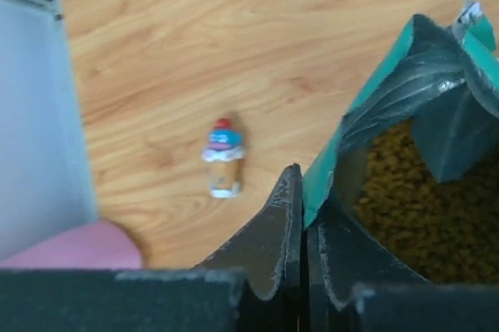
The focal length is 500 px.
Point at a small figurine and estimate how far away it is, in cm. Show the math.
Location: (224, 144)
Edge pixels: (223, 118), (223, 197)
Size in the image = 197 - 118 = 79 px
Physical size ≈ 8.0 cm
Depth = focal length × physical size / size in the image = 500 × 8.0 / 79 = 50.6 cm
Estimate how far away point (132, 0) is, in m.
0.579
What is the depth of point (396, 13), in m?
0.473
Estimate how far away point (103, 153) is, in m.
0.585
